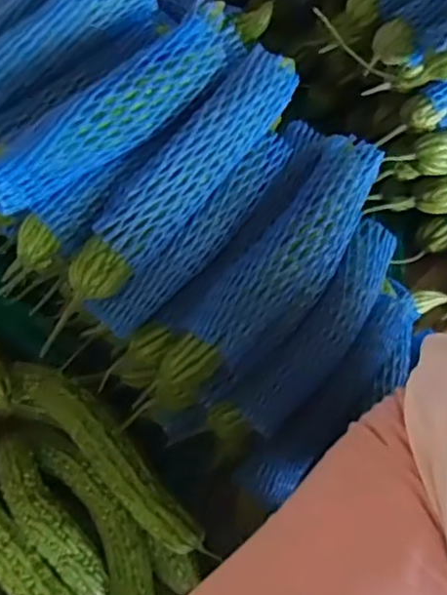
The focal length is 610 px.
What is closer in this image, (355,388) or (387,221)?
(355,388)

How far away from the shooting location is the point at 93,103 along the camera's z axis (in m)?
0.488

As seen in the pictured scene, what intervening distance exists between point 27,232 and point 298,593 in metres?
0.335

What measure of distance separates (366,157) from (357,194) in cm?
4.0

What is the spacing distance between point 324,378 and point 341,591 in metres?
0.264

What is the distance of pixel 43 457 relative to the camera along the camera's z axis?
2.086 ft

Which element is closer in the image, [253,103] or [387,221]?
[253,103]

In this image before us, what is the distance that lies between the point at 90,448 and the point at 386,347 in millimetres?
313

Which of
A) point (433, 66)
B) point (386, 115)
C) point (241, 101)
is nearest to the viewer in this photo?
point (241, 101)

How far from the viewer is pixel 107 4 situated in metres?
0.546

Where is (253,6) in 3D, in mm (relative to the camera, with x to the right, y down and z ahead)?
(40, -376, 778)

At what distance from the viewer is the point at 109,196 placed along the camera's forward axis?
504mm

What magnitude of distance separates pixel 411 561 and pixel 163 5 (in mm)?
673

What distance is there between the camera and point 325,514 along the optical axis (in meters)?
0.358

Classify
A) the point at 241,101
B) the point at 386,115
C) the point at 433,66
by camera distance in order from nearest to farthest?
the point at 241,101 < the point at 433,66 < the point at 386,115

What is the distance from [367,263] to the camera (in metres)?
0.578

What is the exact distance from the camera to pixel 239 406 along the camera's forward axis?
541 mm

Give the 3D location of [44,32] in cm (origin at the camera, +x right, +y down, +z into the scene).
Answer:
(-15.7, -23.5, 54.4)

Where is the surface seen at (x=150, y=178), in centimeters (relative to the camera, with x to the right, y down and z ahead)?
(-5.7, -9.6, 48.9)

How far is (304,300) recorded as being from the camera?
54.8 centimetres

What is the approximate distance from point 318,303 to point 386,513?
0.239 meters

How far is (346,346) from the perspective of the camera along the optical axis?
567mm
